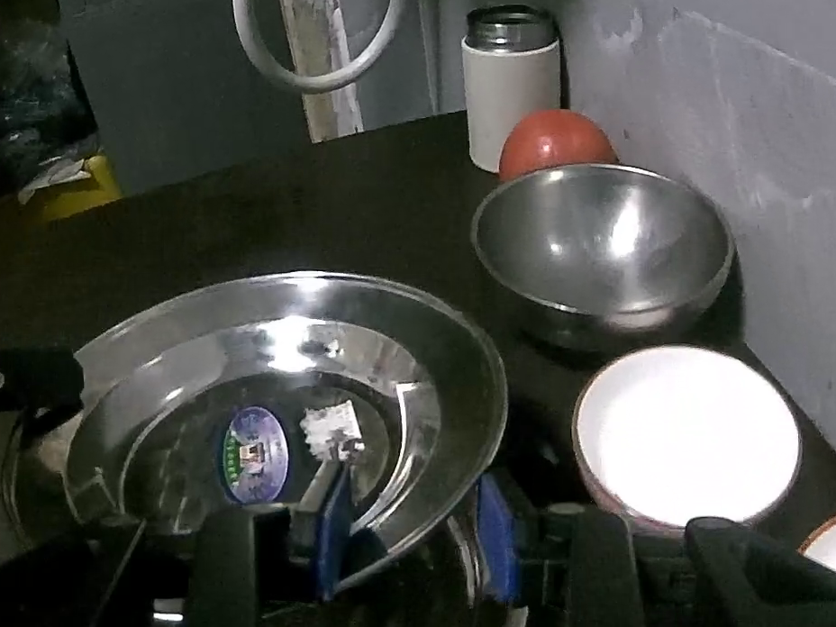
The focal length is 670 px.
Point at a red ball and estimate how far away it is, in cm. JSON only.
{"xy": [554, 149], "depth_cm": 36.8}
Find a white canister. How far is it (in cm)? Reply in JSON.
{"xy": [511, 91], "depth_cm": 41.8}
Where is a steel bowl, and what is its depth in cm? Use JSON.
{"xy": [604, 244], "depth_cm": 33.9}
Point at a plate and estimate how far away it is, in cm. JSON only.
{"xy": [297, 379], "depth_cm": 21.9}
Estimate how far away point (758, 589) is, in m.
0.072
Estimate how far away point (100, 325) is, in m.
0.385
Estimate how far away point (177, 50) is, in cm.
98.8
